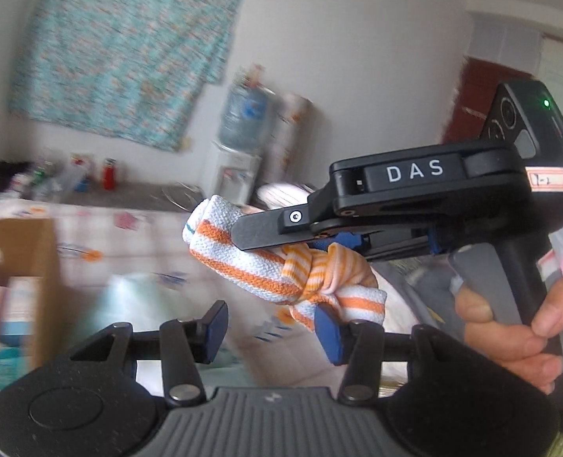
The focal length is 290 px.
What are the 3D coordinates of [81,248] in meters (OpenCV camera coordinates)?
(-0.324, 0.032, 0.396)

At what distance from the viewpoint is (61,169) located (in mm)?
1382

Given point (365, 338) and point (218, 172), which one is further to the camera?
point (218, 172)

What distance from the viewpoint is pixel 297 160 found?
2054 millimetres

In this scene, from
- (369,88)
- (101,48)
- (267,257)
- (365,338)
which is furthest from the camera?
(369,88)

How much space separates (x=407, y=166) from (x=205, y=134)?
1.79m

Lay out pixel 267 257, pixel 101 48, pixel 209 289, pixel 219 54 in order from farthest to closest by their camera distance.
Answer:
pixel 219 54 → pixel 101 48 → pixel 209 289 → pixel 267 257

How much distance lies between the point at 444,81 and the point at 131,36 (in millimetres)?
2591

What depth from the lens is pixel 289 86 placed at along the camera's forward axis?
1.76 meters

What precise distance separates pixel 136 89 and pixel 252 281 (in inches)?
67.15

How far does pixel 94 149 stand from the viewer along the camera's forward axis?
4.785 ft

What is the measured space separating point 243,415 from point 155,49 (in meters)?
1.80

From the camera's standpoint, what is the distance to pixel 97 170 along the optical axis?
4.976ft

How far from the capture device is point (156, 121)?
5.083 feet

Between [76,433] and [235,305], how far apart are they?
0.38m

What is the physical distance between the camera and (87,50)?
44.75 inches

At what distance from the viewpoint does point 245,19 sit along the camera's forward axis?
143.6cm

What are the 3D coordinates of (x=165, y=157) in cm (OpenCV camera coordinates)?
(-71.7, -44.5, 169.1)

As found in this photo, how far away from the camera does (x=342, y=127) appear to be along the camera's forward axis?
205.5 cm

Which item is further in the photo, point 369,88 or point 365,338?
point 369,88

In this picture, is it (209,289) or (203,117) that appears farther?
(203,117)

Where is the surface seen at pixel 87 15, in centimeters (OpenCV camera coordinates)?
(-105.0, -119.0, 102.0)
